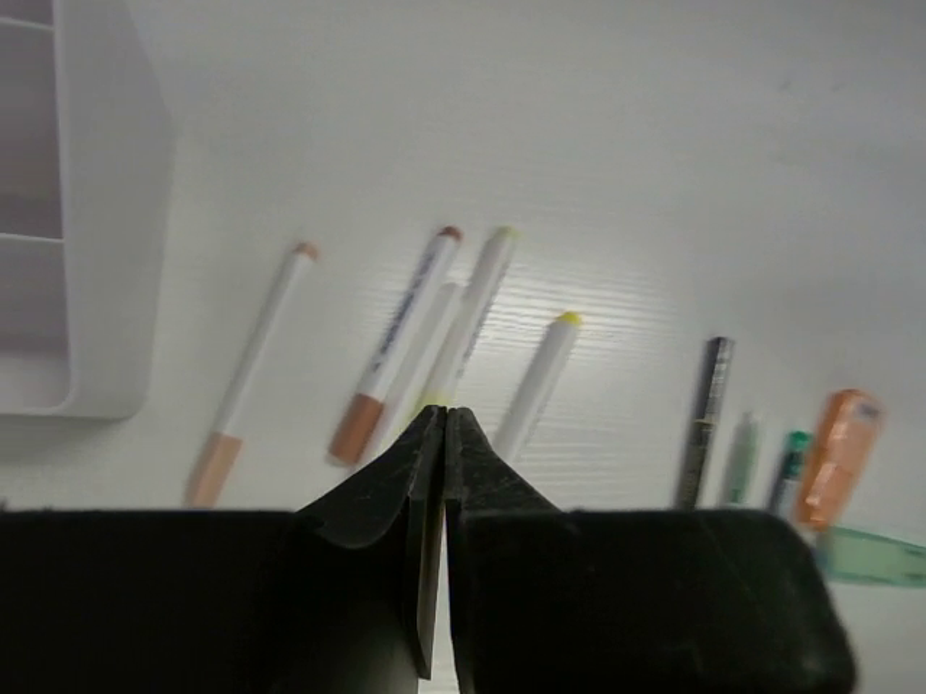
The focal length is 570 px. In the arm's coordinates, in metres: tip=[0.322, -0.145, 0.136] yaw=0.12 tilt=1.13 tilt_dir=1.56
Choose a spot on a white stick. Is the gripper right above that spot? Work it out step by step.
White stick: at (551, 357)
Where the gripper would land: (383, 446)
Error right in the picture: about 0.084 m
Error up in the picture: about 0.045 m
Picture right, in the arm's axes = (cos(yaw), sin(yaw)) = (cos(0.12), sin(0.12)) = (0.993, 0.120)
Picture up, in the arm's axes = (-sin(yaw), cos(yaw)) = (-0.120, 0.993)
Move = error right * picture right + error up * picture up = 0.084 * (0.993, 0.120) + 0.045 * (-0.120, 0.993) = (0.078, 0.055) m
Target = tip + move = (0.322, -0.145) + (0.078, 0.055) = (0.400, -0.090) m
Length of the move = sqrt(0.078^2 + 0.055^2) = 0.095 m
Lined up (within 0.02 m)? 0.095 >= 0.02, so no
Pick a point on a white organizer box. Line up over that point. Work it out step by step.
White organizer box: at (84, 123)
Where the gripper would land: (383, 446)
Error right in the picture: about -0.102 m
Error up in the picture: about 0.084 m
Picture right, in the arm's axes = (cos(yaw), sin(yaw)) = (cos(0.12), sin(0.12)) = (0.993, 0.120)
Picture up, in the arm's axes = (-sin(yaw), cos(yaw)) = (-0.120, 0.993)
Move = error right * picture right + error up * picture up = -0.102 * (0.993, 0.120) + 0.084 * (-0.120, 0.993) = (-0.111, 0.071) m
Target = tip + move = (0.322, -0.145) + (-0.111, 0.071) = (0.211, -0.074) m
Length of the move = sqrt((-0.111)^2 + 0.071^2) = 0.132 m
Lined up to begin with (within 0.02 m)? 0.132 >= 0.02, so no
